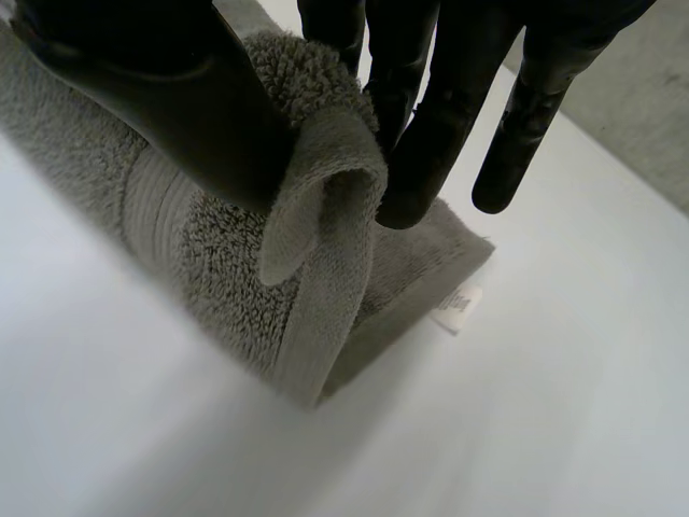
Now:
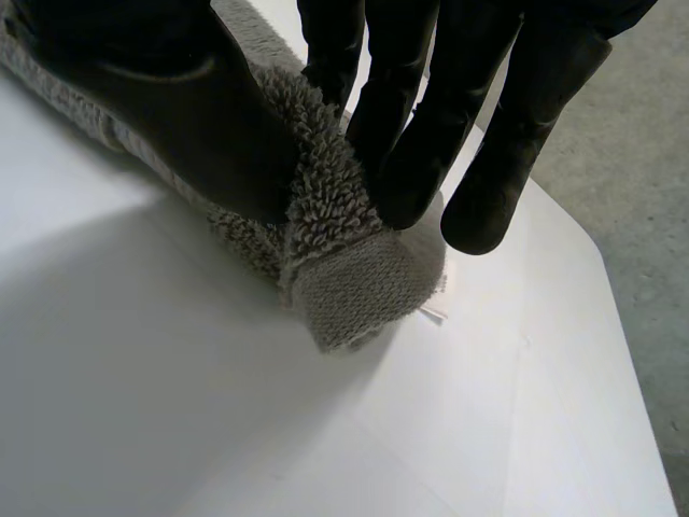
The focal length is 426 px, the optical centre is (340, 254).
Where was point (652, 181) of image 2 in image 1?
out of view
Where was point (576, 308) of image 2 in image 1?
[678, 358]
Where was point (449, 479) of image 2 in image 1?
[507, 498]
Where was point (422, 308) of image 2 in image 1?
[504, 375]
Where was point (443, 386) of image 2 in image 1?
[511, 435]
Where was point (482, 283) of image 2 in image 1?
[566, 346]
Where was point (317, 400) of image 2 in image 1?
[422, 442]
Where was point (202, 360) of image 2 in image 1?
[361, 418]
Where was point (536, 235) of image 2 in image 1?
[648, 280]
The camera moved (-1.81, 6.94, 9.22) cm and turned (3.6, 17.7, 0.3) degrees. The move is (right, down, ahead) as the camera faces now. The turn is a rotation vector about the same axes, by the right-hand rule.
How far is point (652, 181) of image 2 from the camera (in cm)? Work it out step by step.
Same point in image 1: out of view, so can't triangulate
Depth by eye ~ 52.9 cm
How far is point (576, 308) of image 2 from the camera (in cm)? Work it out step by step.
Same point in image 1: (678, 358)
Lens distortion: small
Corrected for the turn = (678, 358) rotated by (-3.6, -17.7, -0.3) degrees = (505, 366)
Parallax in x = 505 - 576 = -71 px
Pixels from centre = 505 - 340 = 165 px
Depth = (focal length * move right - pixels from centre * move ahead) / parallax = (426 * (-1.81) - 165 * 9.22) / (-71) = (-771.06 - 1521.3) / (-71) = -2292.36 / (-71) = 32.3 cm
